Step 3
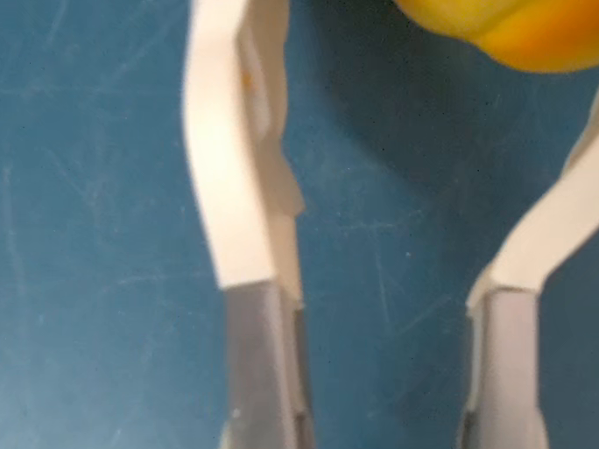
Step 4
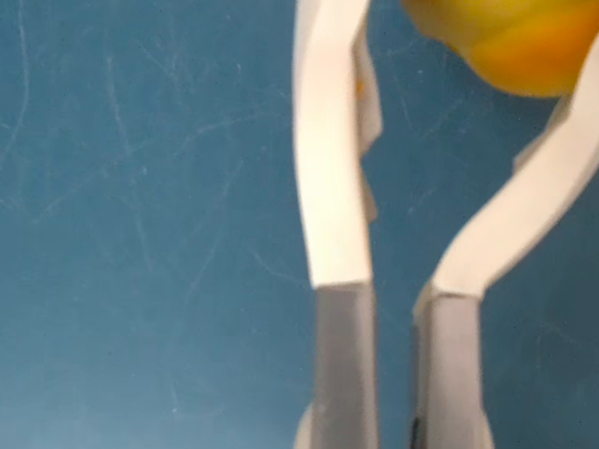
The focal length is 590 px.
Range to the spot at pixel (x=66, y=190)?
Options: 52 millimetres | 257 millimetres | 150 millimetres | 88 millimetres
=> 150 millimetres
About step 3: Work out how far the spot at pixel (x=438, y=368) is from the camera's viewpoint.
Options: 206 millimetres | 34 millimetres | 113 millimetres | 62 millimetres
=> 113 millimetres
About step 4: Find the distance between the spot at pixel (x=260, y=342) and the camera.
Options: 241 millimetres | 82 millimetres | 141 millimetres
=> 141 millimetres
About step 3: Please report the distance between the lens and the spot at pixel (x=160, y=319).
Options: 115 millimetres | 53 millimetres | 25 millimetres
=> 115 millimetres
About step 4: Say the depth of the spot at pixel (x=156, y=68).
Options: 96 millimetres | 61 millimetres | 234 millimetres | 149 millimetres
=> 149 millimetres
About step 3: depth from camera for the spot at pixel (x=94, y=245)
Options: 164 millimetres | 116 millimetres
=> 116 millimetres
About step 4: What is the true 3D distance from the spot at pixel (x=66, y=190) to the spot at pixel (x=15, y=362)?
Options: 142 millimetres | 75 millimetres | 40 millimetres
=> 40 millimetres
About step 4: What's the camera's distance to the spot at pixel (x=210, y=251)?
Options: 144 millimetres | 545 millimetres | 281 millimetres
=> 144 millimetres
